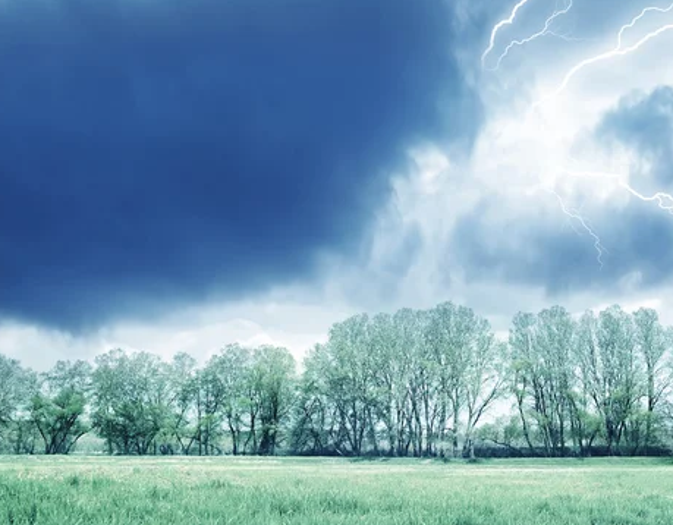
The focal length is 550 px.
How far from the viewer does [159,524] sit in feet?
18.5

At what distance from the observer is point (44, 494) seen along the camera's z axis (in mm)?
7135

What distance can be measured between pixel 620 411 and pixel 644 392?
3774mm

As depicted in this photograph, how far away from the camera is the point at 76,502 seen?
665 centimetres

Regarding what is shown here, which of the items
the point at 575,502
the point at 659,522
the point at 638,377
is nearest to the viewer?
the point at 659,522

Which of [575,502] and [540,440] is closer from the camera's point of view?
[575,502]

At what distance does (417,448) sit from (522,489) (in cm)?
6748

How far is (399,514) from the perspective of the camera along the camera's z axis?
667cm

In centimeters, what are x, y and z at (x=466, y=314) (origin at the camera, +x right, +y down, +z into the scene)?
(1686, 679, 7038)

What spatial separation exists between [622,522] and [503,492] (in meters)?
3.27

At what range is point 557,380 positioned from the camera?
7180cm

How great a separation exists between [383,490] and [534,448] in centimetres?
7052

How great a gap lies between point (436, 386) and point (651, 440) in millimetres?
26861

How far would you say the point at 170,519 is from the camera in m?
6.02

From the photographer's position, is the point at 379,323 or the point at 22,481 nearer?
the point at 22,481

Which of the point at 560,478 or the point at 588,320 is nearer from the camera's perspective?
the point at 560,478

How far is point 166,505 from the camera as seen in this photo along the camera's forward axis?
6.78 meters

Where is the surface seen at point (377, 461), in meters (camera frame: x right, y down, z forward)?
(4.25, 19.93, 56.25)

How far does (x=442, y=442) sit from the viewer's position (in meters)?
70.4

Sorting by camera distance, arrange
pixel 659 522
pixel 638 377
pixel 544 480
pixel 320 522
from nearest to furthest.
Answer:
1. pixel 320 522
2. pixel 659 522
3. pixel 544 480
4. pixel 638 377

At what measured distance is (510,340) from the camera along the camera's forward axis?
73.5 metres

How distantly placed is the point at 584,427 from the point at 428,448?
19.8 meters

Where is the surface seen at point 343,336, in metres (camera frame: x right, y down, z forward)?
(1.20, 10.44, 78.00)
